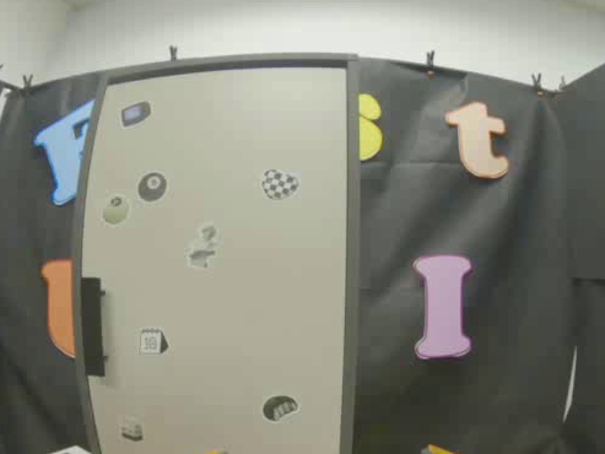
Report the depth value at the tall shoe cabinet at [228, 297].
Roughly 49.0 centimetres from the viewpoint.
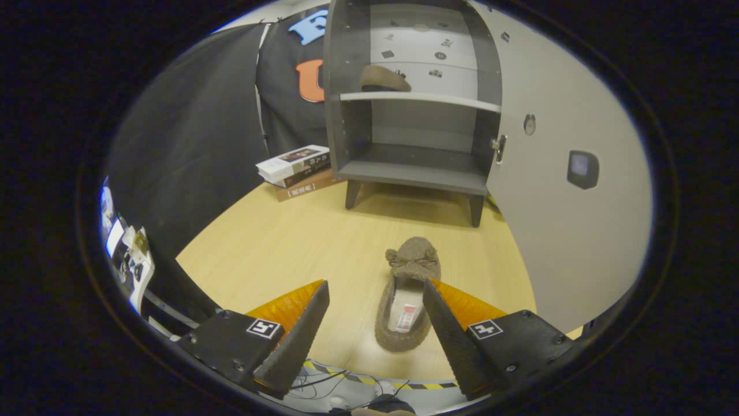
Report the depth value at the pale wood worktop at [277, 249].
Roughly 38.1 centimetres from the viewpoint.
